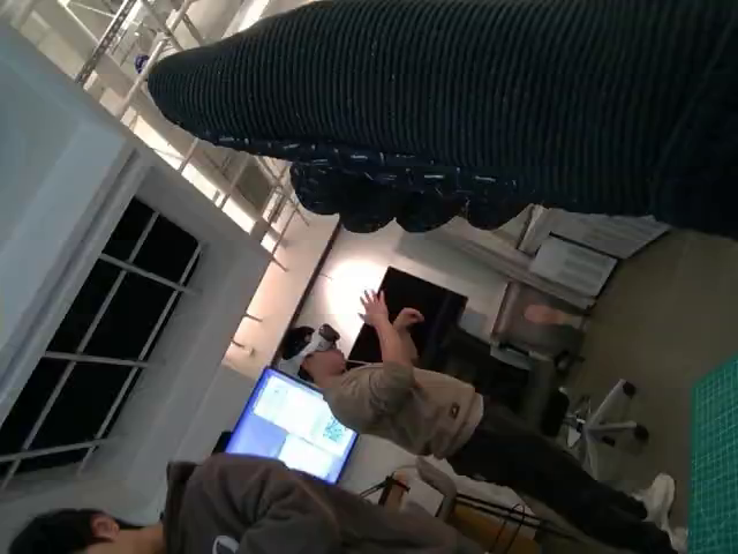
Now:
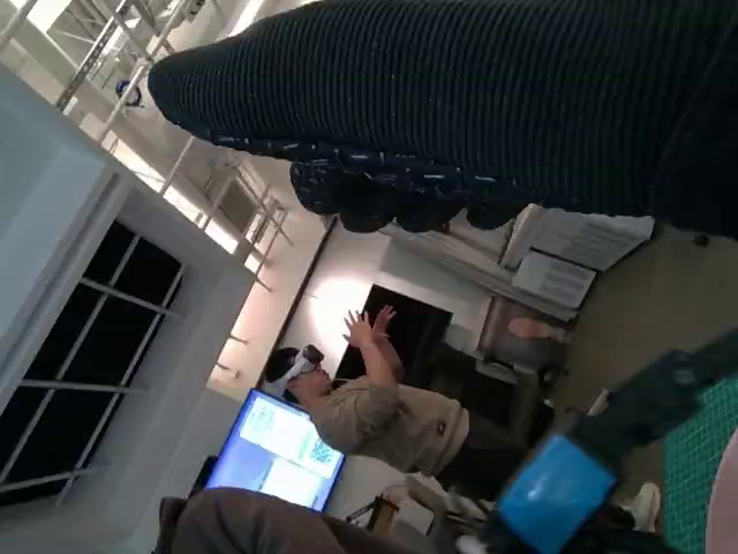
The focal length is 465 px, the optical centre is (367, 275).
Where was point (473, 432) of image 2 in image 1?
[487, 416]
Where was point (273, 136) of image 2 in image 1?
on the gripper
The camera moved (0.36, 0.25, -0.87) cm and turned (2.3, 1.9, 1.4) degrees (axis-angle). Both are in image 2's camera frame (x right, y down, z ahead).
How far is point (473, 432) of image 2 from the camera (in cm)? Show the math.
In image 1: (487, 416)
Lens distortion: small
Without the rotation = (487, 416) rotated by (-2.3, -1.9, -1.4) degrees = (476, 433)
Shift in x = 476 - 473 = 3 px, too small to triangulate
Estimated depth ≈ 150.0 cm
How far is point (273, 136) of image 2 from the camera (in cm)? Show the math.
In image 1: it moves with the camera, so can't triangulate
Estimated depth ≈ 8.6 cm
